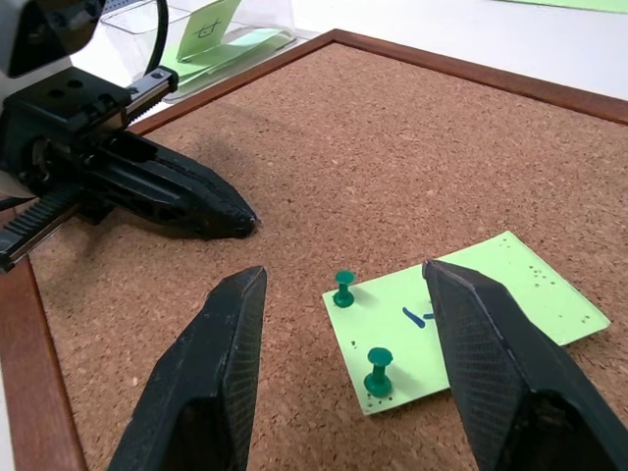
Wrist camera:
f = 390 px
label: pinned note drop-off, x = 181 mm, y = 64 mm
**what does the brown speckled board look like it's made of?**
it looks like it's made of cork.

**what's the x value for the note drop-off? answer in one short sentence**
the x value is 181 mm.

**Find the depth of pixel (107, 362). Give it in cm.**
14.0

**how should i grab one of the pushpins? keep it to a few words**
by the head, pull straight up

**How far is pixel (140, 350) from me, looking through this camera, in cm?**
14.1

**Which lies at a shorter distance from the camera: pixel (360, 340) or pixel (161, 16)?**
pixel (360, 340)

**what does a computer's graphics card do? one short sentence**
it processes and draws the images shown on the screen.

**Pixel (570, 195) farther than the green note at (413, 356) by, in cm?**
3.7

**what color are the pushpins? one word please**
green

